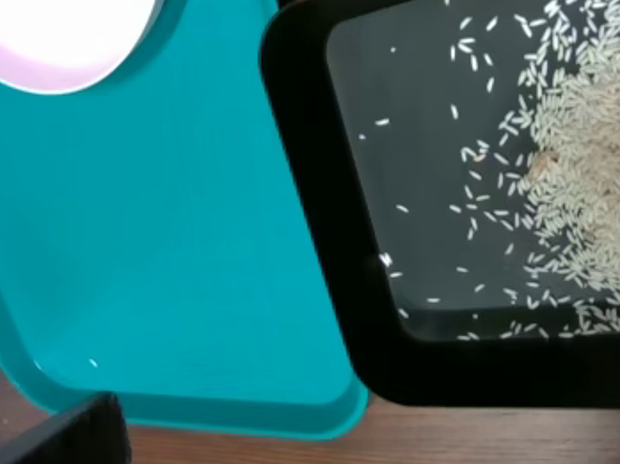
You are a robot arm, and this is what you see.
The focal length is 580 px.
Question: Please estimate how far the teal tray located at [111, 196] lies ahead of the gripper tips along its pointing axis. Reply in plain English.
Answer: Along the tool axis, the teal tray located at [111, 196] sits beyond the tool tip by 0.246 meters.

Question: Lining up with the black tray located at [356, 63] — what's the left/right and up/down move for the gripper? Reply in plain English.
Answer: The gripper is lined up with the black tray located at [356, 63] once it moves 0.014 meters to the left and 0.025 meters up.

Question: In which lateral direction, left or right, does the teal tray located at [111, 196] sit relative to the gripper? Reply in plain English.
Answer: In this image, the teal tray located at [111, 196] sits on the gripper's left.

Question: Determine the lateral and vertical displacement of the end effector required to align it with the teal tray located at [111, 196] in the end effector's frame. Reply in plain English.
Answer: The in-plane displacement from the gripper axis to the teal tray located at [111, 196] amounts to 0.166 meters to the left and 0.063 meters down.

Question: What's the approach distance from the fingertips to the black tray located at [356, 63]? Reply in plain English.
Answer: In the pointing direction, the distance still to close between the jaws and the black tray located at [356, 63] is 0.194 meters.

